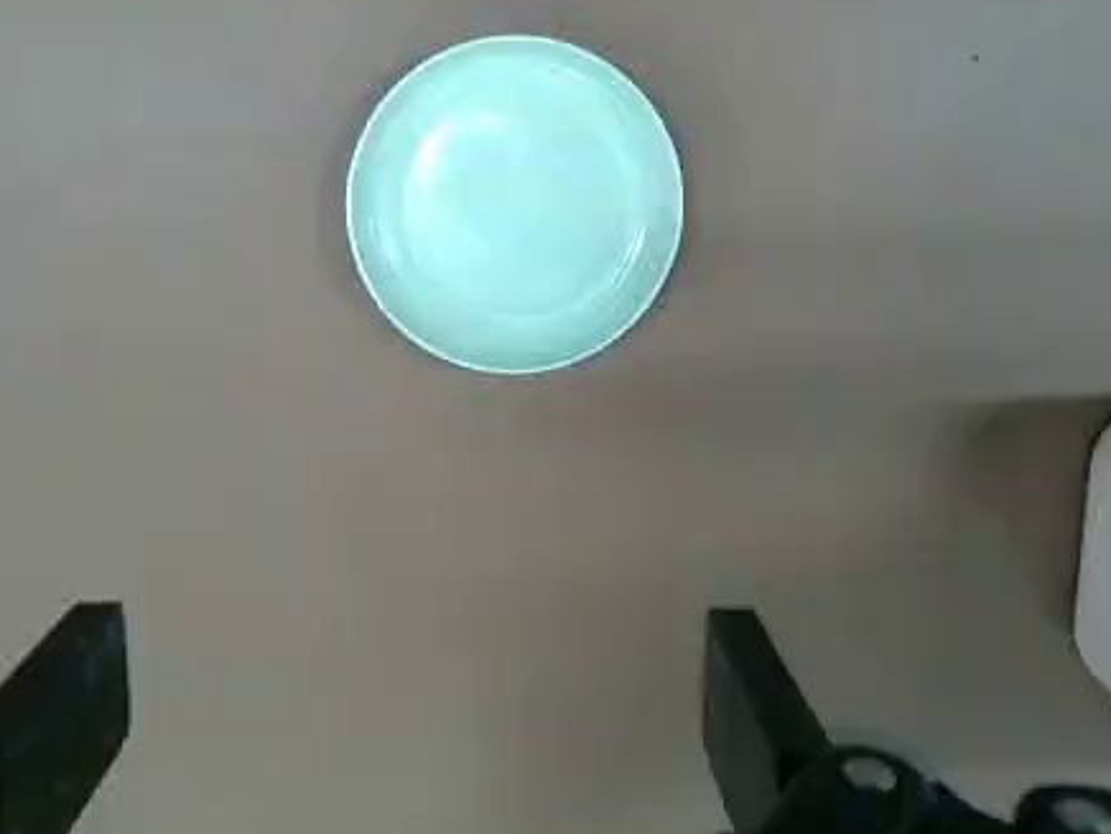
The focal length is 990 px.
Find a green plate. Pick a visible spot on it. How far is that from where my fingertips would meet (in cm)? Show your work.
Where the fingertips would meet: at (421, 623), depth: about 15.6 cm
Green plate: at (516, 184), depth: about 59.9 cm
Ahead = object depth - fingertip depth = 59.9 - 15.6 = 44.3 cm
Right of the fingertips: about 3.4 cm
Down from the fingertips: about -12.2 cm
Distance = sqrt(ahead^2 + right^2 + down^2) = sqrt(44.3^2 + 3.4^2 + (-12.2)^2) = 46.1 cm
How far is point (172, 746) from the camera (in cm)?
65.8
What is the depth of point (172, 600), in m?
0.643
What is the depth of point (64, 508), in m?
0.633
